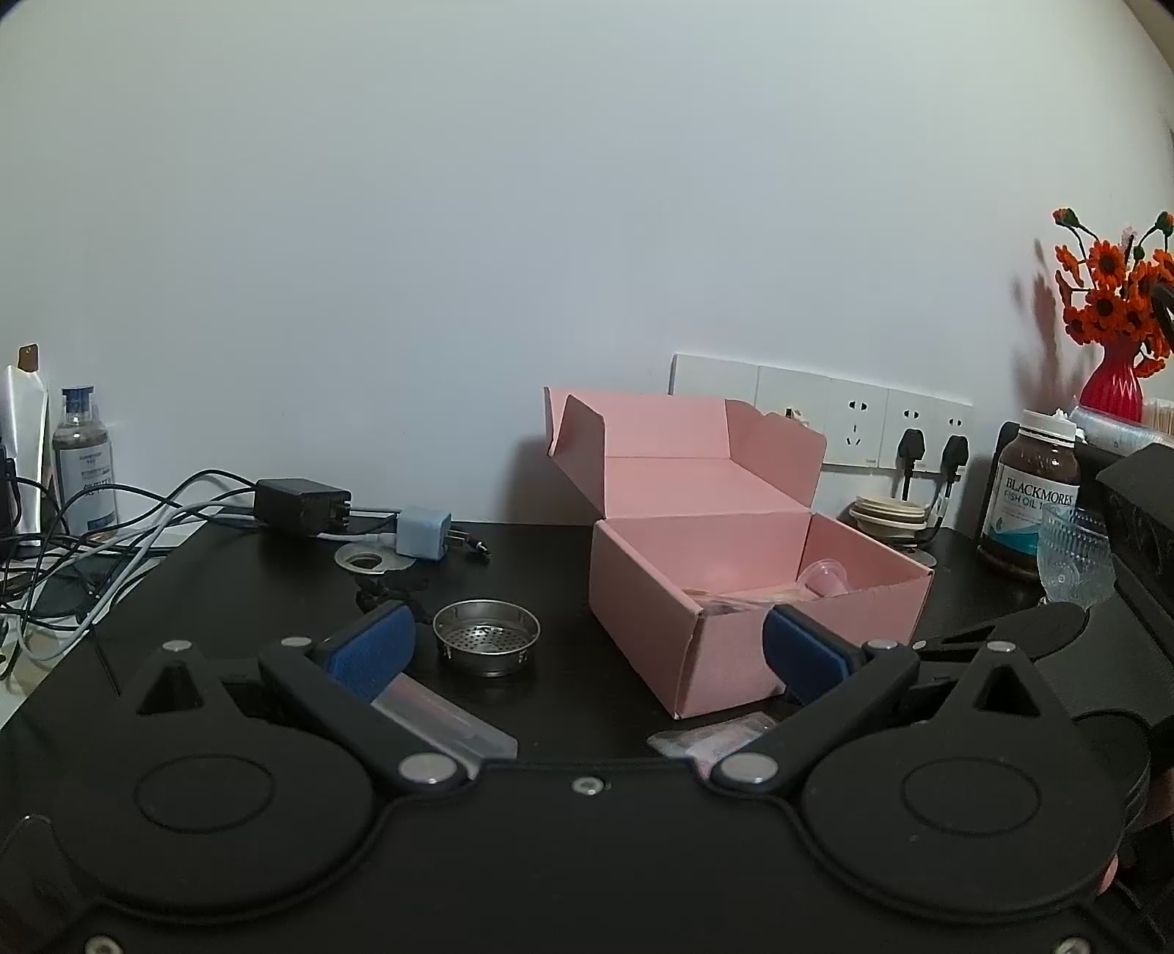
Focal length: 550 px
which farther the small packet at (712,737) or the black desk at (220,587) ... The black desk
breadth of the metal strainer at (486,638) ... 54 mm
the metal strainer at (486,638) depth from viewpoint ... 282 mm
